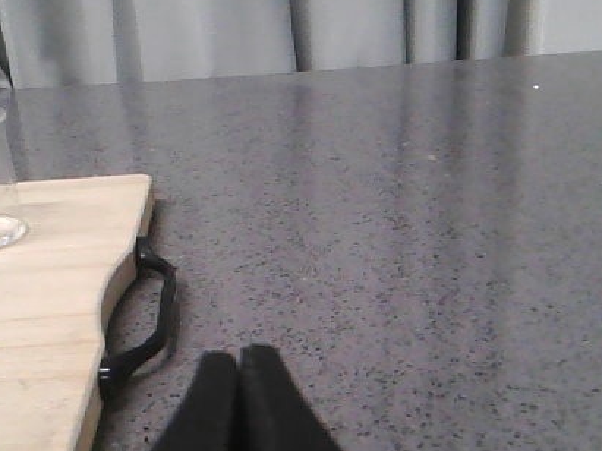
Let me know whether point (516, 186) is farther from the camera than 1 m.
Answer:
no
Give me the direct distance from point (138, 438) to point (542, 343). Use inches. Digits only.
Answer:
6.2
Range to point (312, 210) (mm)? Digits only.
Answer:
411
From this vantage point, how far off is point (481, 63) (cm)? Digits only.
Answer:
72.3
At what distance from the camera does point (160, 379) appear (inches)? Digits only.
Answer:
10.6
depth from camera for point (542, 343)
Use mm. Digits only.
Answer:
287
